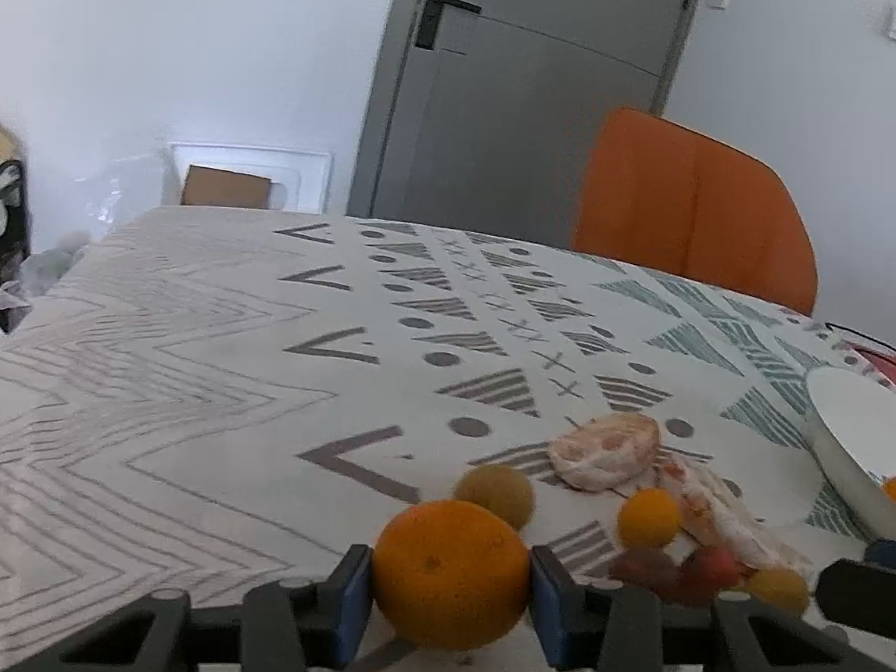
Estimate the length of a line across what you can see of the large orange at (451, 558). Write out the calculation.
True size ≈ 3.8 cm
Edge pixels: (451, 499), (451, 652)
Size in pixels = 652 − 499 = 153 px
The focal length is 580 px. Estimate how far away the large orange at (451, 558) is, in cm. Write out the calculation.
Depth = focal length × true size ÷ size in pixels = 580 × 3.8 ÷ 153 = 14.4 cm
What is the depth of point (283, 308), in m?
0.299
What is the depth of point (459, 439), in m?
0.239
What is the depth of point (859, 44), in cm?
83.7
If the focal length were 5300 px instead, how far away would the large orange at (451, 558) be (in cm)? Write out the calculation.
Depth = focal length × true size ÷ size in pixels = 5300 × 3.8 ÷ 153 = 131.6 cm
